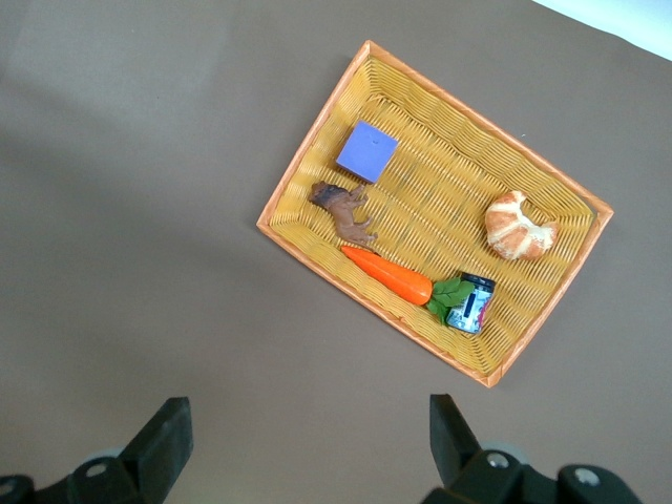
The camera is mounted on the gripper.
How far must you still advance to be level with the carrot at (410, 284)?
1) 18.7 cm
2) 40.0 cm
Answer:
2
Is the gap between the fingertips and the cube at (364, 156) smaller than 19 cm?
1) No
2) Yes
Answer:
1
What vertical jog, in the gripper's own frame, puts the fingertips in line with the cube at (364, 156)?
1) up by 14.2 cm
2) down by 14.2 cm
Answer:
1
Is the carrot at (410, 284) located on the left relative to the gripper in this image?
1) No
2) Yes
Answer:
1
